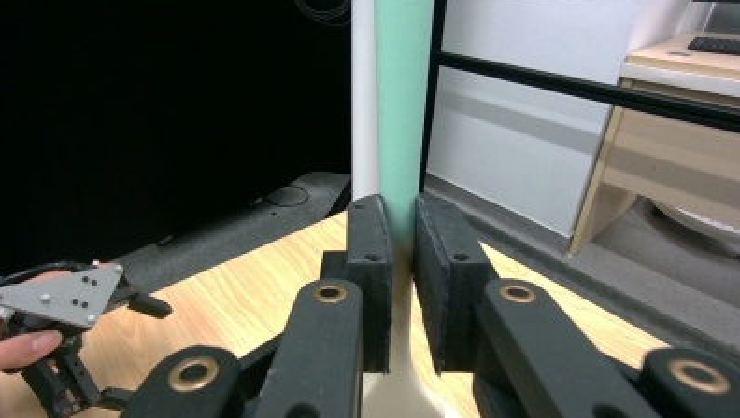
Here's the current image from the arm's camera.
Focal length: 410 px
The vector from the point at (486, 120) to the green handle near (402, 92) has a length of 165 cm.
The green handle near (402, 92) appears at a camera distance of 9 cm.
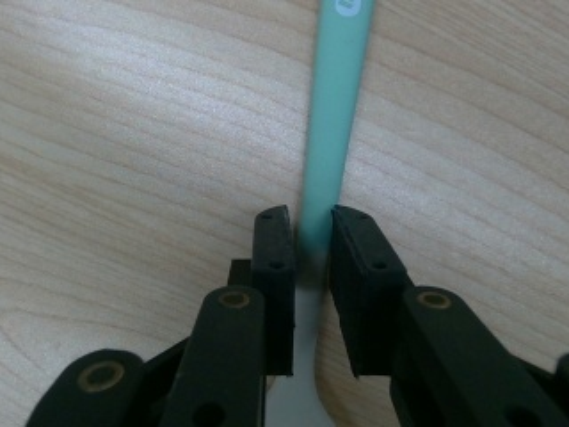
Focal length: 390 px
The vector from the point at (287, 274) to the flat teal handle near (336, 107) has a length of 5 cm.
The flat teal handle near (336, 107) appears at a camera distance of 11 cm.
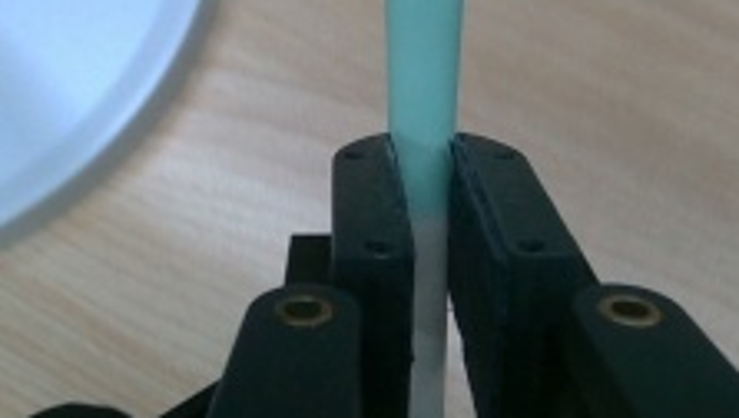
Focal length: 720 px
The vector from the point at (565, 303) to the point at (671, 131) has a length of 14 cm.
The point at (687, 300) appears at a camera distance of 19 cm.
